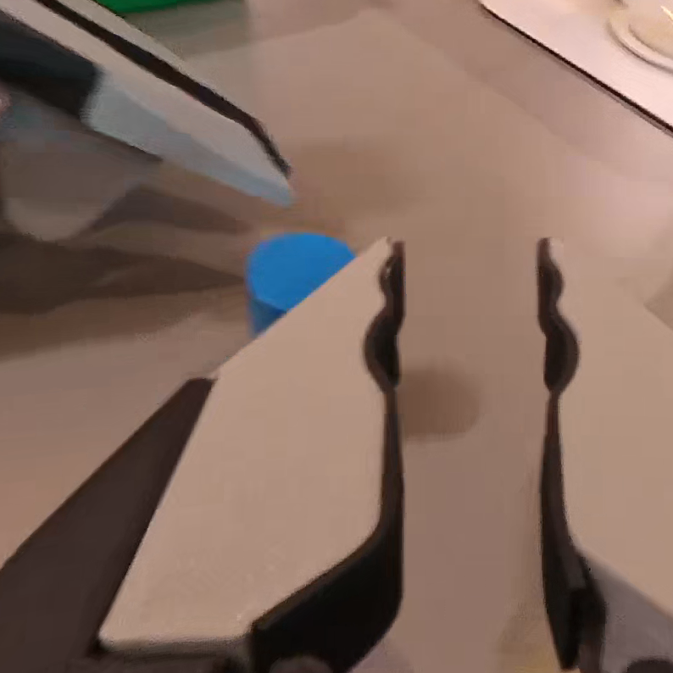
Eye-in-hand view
The surface at x=260, y=575 — depth?
Answer:
approx. 72 millimetres
Give me the depth of the surface at x=77, y=586.
Answer:
approx. 75 millimetres
Which one is deeper in the image, the surface at x=506, y=404 or the surface at x=550, y=348?
Answer:
the surface at x=506, y=404
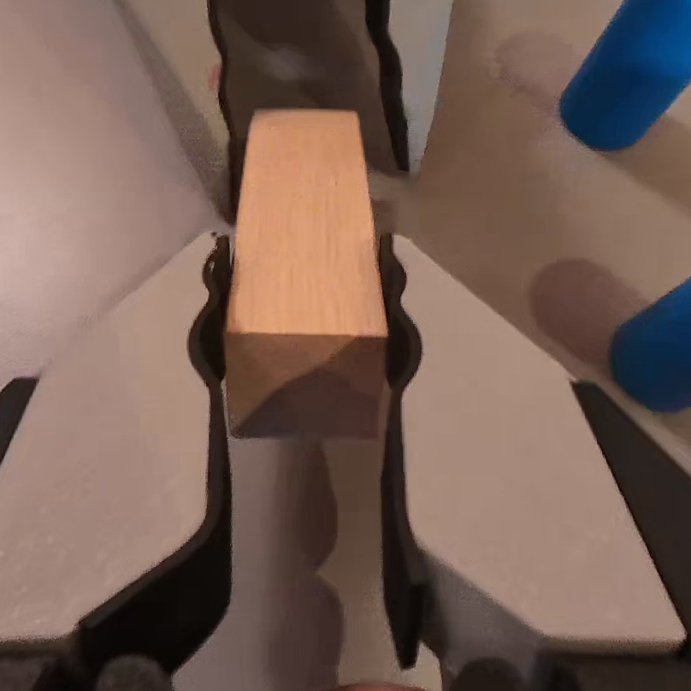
The surface at x=190, y=259 — depth?
Answer:
approx. 120 millimetres
Give me the depth of the surface at x=397, y=557.
Answer:
approx. 76 millimetres
Which one is deeper in the image, the surface at x=393, y=257 or the surface at x=540, y=569?
Answer:
the surface at x=393, y=257
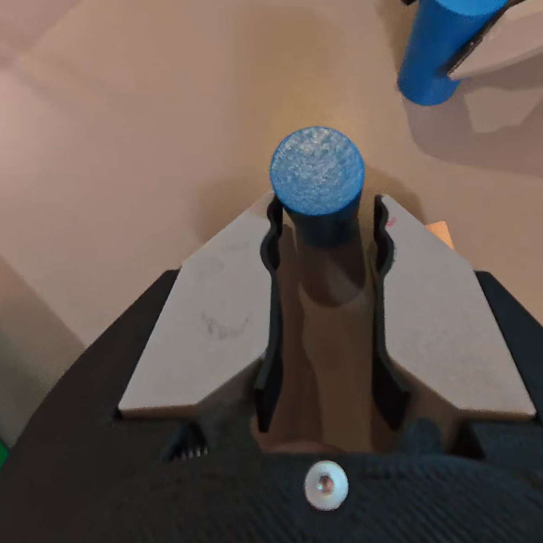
The surface at x=400, y=93 — depth?
Answer:
approx. 166 millimetres
Give me the depth of the surface at x=26, y=408.
Answer:
approx. 187 millimetres
Which one is deeper in the image, the surface at x=124, y=337 or the surface at x=203, y=7?
Answer:
the surface at x=203, y=7
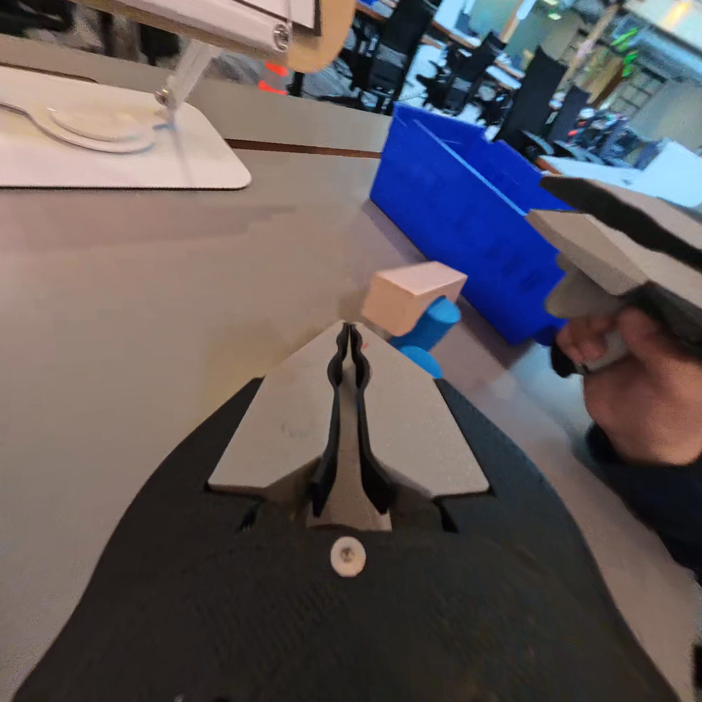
The surface at x=462, y=76 — depth?
Answer:
approx. 2981 millimetres
Give me the depth of the surface at x=275, y=201.
Answer:
approx. 310 millimetres
Which one is deeper in the image, the surface at x=664, y=480 or the surface at x=126, y=143?
Answer:
the surface at x=126, y=143
